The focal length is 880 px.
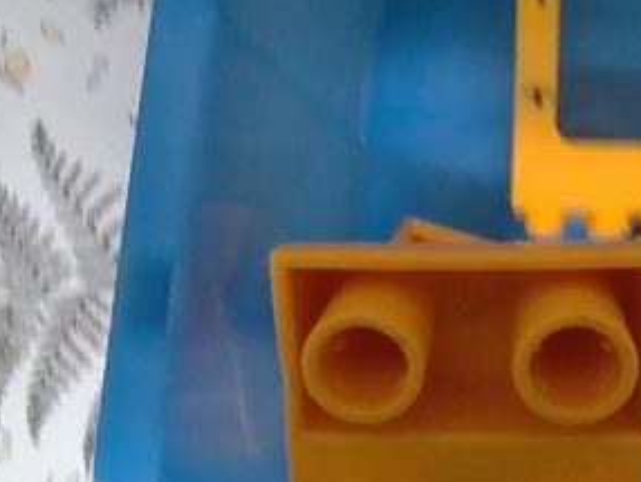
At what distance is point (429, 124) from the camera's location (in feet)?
0.792

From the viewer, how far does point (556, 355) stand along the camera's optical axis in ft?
0.234

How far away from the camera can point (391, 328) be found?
68 millimetres

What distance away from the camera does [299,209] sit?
0.192m

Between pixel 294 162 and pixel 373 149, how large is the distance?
0.204ft

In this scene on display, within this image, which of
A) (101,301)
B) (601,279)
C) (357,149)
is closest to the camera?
(601,279)

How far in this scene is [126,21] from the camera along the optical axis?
271mm

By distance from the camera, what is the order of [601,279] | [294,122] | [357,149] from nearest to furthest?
[601,279] → [294,122] → [357,149]

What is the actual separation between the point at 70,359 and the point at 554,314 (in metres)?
0.221

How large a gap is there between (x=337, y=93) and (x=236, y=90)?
0.062m

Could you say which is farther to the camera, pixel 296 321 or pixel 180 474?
pixel 180 474

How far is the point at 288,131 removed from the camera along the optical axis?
182 millimetres

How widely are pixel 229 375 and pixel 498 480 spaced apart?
0.308ft

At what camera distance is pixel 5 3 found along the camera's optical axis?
28.0 cm

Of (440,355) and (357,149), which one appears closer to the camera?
(440,355)

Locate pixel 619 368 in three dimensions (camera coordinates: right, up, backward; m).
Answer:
(0.024, -0.010, -0.067)

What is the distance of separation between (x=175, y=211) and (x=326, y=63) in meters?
0.075

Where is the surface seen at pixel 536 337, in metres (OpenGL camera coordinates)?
(0.017, -0.007, -0.066)

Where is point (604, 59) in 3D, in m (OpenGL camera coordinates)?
(0.077, 0.049, -0.230)

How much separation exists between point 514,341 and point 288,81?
0.118m

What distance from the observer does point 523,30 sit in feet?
0.678

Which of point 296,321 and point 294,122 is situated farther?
point 294,122

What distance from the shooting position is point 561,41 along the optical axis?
233mm
